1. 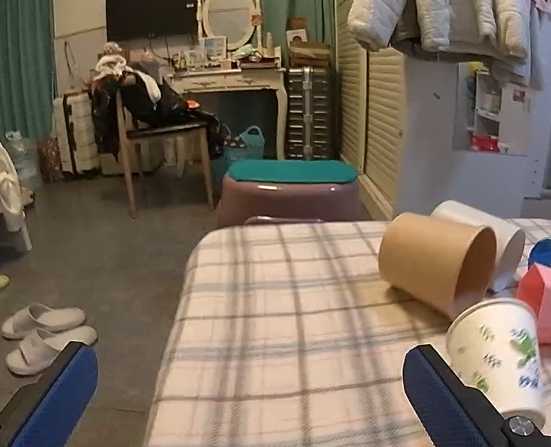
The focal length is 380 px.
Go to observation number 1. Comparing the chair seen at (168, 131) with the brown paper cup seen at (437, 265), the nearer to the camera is the brown paper cup.
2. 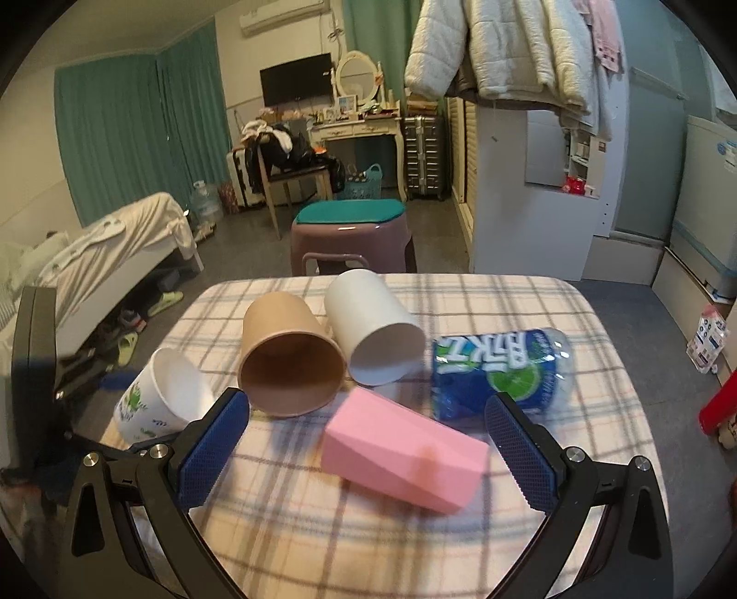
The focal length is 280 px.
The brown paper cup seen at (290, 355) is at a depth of 285 mm.
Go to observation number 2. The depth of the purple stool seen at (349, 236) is 686 mm.
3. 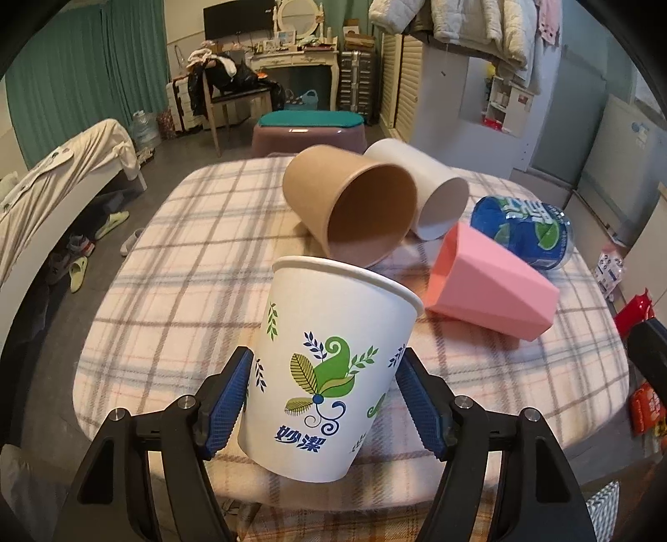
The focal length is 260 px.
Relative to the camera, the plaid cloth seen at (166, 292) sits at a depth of 194 mm.
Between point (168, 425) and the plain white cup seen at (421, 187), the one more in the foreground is point (168, 425).
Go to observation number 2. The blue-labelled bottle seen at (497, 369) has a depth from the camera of 173 mm.
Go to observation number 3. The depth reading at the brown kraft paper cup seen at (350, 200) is 237 mm.
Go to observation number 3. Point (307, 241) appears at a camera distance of 230 mm.
